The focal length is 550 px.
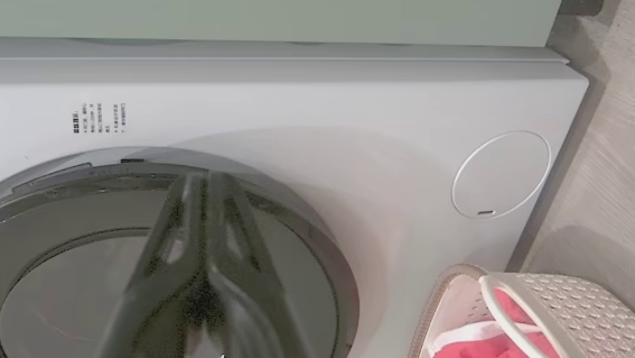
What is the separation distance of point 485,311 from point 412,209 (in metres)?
0.144

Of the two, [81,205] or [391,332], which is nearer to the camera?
[81,205]

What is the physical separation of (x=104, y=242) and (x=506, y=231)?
0.469 m

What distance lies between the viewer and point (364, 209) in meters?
0.621

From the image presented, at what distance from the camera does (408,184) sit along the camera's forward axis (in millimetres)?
619

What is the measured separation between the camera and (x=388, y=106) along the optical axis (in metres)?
0.554

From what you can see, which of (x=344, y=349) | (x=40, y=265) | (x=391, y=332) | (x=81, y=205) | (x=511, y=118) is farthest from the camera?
(x=391, y=332)

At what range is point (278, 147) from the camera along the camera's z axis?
0.541 metres

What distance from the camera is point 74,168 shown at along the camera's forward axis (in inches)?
18.86

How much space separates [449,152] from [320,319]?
0.749ft

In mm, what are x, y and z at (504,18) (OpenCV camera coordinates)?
(175, -153, 555)

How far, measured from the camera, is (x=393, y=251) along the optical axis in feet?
2.200

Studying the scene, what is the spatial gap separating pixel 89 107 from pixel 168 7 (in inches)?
4.46

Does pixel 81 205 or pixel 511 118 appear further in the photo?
pixel 511 118

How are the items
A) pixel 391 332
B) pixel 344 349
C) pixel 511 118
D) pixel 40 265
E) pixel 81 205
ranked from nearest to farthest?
pixel 81 205 < pixel 40 265 < pixel 511 118 < pixel 344 349 < pixel 391 332

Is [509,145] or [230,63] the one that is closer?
[230,63]

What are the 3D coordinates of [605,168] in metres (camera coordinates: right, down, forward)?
(0.301, -0.012, 0.648)

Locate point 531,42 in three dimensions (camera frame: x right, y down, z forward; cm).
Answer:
(20.7, -13.5, 58.0)

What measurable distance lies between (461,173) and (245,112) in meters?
0.257

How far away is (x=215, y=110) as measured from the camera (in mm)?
497

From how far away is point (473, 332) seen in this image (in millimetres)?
644

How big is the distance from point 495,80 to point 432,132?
7.8cm

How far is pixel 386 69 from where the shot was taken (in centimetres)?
54.5
